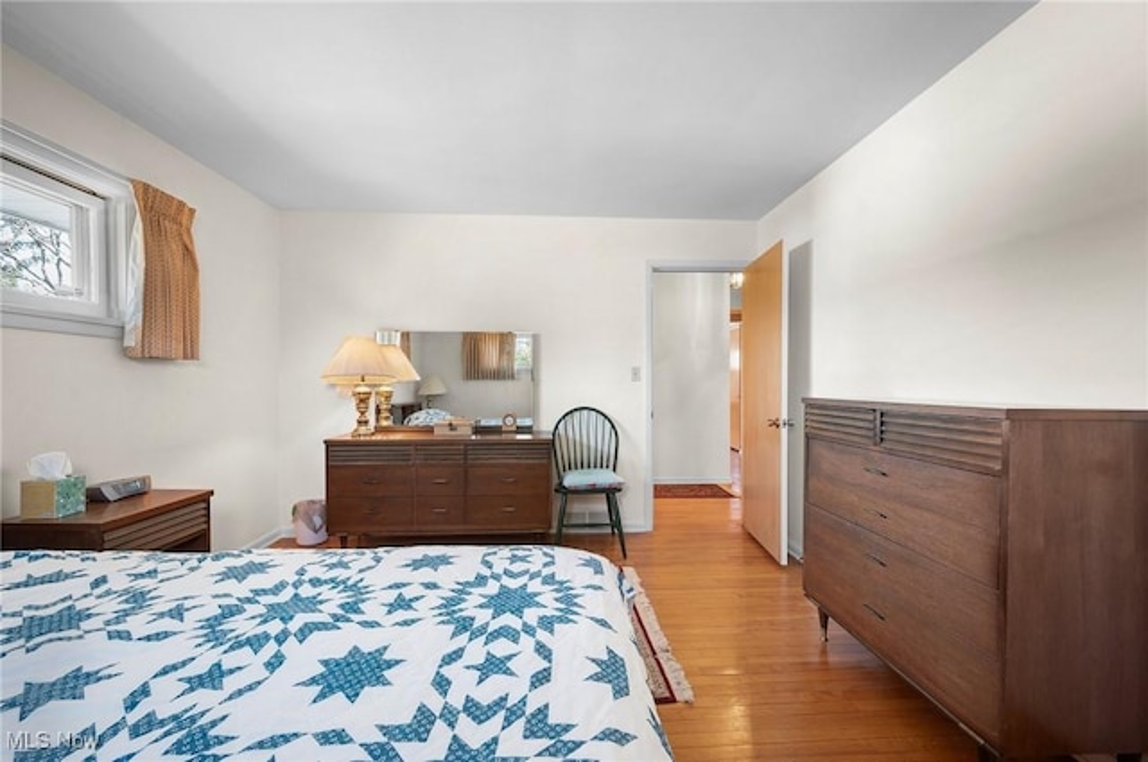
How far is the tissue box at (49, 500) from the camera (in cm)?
176.1
